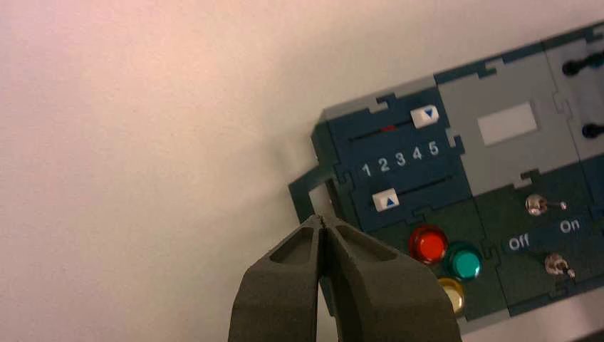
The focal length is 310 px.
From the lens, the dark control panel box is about 26.1 cm away.
